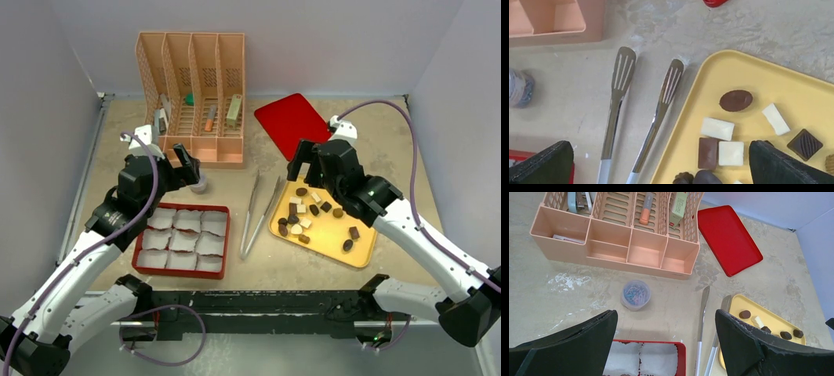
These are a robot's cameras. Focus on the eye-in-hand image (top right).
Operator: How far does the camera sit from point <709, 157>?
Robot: roughly 0.341 meters
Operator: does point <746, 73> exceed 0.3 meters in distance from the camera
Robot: yes
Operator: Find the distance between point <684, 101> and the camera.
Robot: roughly 0.380 meters
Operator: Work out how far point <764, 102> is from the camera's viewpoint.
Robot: roughly 0.350 meters
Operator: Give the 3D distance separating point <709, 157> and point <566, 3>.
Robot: roughly 0.299 meters
